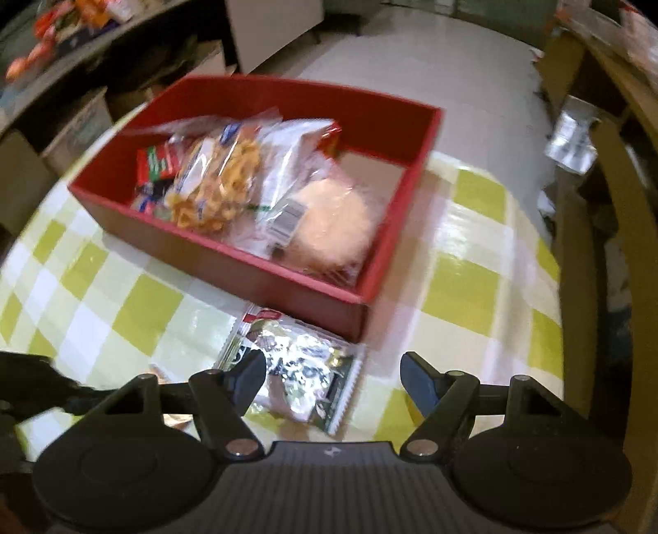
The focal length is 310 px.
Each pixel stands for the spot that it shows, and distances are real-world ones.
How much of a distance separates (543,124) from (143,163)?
1126 millimetres

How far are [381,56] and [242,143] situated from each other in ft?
3.575

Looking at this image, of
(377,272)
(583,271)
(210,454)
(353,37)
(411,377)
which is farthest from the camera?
(353,37)

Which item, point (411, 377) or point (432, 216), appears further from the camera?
point (432, 216)

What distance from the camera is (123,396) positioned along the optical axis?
67mm

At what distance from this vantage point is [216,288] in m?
0.218

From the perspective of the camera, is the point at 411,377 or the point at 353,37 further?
the point at 353,37

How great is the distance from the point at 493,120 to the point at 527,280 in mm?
772

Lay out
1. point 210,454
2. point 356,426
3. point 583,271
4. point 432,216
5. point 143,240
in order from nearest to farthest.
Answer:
point 210,454
point 356,426
point 143,240
point 432,216
point 583,271

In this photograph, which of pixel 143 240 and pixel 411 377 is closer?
pixel 411 377

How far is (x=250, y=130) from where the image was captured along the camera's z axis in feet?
0.659

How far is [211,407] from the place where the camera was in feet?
0.230

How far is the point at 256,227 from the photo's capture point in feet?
0.700

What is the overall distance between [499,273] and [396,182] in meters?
0.118

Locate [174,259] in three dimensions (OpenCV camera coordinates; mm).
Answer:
(-115, -19, 204)

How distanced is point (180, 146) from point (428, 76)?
0.975 m

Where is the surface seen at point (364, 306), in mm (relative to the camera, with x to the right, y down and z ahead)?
(14, 9, 136)

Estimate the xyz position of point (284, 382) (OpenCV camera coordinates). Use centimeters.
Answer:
(-2.7, 5.6, 17.0)

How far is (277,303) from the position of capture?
0.180 metres

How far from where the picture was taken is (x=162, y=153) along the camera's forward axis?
239 mm

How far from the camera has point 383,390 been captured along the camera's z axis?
7.15 inches

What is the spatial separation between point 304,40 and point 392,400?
141.7cm

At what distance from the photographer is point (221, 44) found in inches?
21.47
